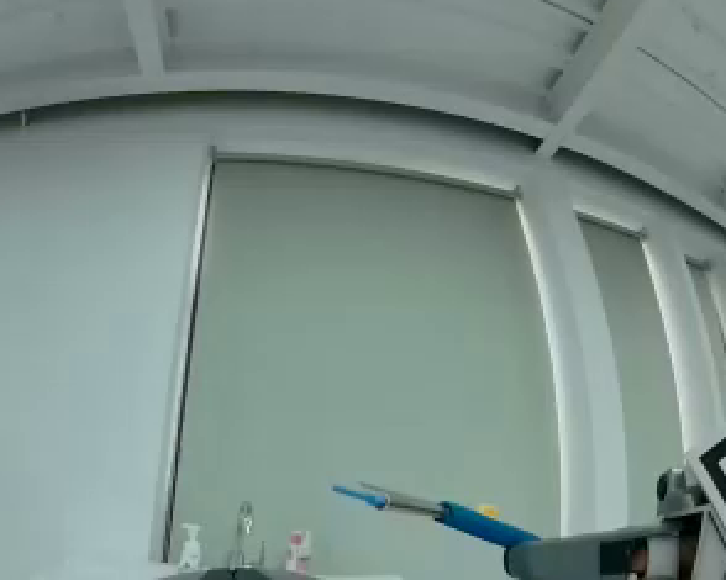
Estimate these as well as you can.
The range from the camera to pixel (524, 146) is 2.053 meters.
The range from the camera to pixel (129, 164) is 1.374 meters.
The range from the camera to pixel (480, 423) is 1.437 meters.
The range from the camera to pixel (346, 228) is 1.668 meters.
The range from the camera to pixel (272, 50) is 1.552 meters.
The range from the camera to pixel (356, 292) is 1.529 meters.
